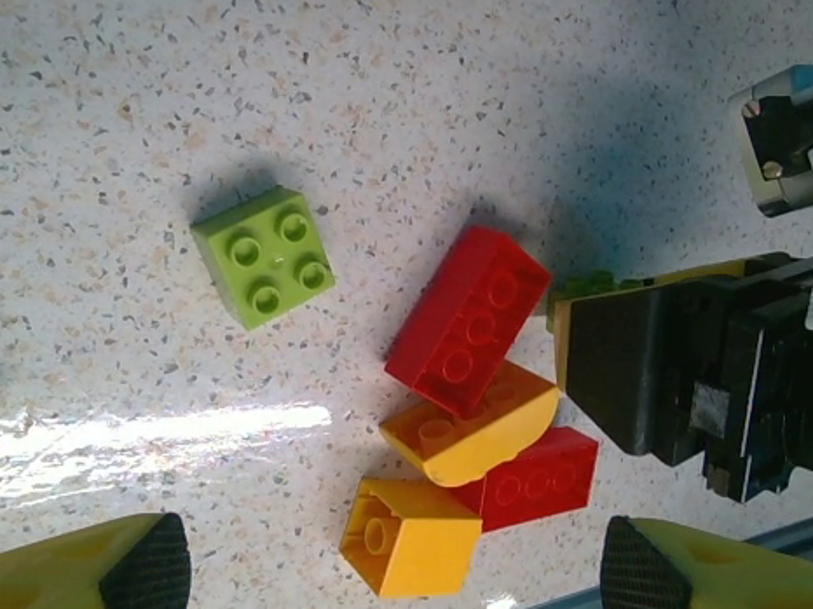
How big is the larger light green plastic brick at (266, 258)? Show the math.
True size ≈ 3.4 cm
Edge pixels: (242, 204), (290, 309)
Apparent size = √((290 − 242)² + (309 − 204)²) = 115 px
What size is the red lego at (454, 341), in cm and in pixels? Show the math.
True size ≈ 6.3 cm
Edge pixels: (423, 395), (513, 241)
Apparent size = √((513 − 423)² + (395 − 241)²) = 178 px
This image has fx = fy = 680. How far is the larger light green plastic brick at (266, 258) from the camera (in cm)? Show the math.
Depth = focal length × true size ÷ apparent size = 680 × 3.4 ÷ 115 = 20.1 cm
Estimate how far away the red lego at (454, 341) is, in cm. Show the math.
Depth = focal length × true size ÷ apparent size = 680 × 6.3 ÷ 178 = 24.1 cm
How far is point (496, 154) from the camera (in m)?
0.257
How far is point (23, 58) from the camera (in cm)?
17.2
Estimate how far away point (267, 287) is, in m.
0.198
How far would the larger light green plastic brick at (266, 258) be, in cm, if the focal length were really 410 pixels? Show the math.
Depth = focal length × true size ÷ apparent size = 410 × 3.4 ÷ 115 = 12.1 cm
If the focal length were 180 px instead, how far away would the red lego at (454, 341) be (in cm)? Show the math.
Depth = focal length × true size ÷ apparent size = 180 × 6.3 ÷ 178 = 6.4 cm
